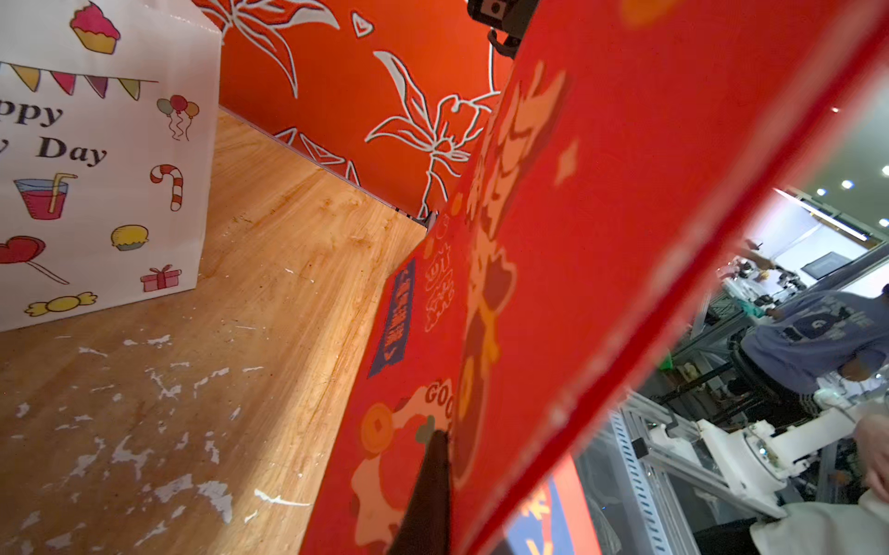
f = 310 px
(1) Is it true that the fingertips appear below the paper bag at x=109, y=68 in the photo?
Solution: Yes.
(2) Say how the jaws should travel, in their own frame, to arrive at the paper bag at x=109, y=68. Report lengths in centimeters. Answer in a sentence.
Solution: Move the gripper 22.3cm to the left, 10.6cm up and 17.5cm forward.
